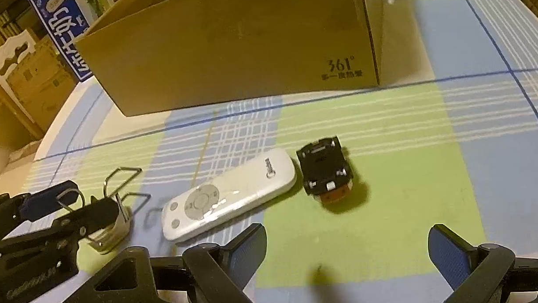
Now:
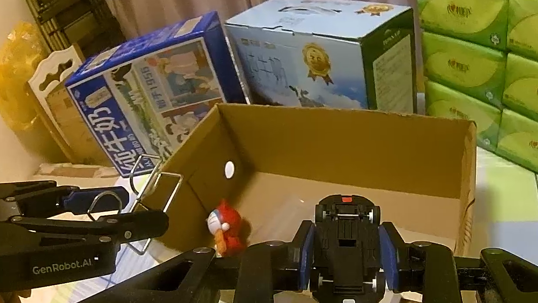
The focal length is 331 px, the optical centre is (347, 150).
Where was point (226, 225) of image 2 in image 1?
hidden
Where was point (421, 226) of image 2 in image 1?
hidden
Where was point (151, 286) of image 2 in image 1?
on the gripper
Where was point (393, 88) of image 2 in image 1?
out of view
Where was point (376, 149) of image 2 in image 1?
out of view
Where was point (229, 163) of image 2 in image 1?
hidden
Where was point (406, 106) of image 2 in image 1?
out of view
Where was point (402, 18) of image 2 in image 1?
out of view
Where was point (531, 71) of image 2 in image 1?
out of view
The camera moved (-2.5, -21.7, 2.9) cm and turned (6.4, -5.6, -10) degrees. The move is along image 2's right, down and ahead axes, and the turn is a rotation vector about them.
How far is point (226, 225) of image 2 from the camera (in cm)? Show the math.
Match in image 1: hidden, so can't triangulate
Depth ≈ 36.9 cm
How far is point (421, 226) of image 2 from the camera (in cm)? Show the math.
Match in image 1: hidden, so can't triangulate
Depth ≈ 38.3 cm
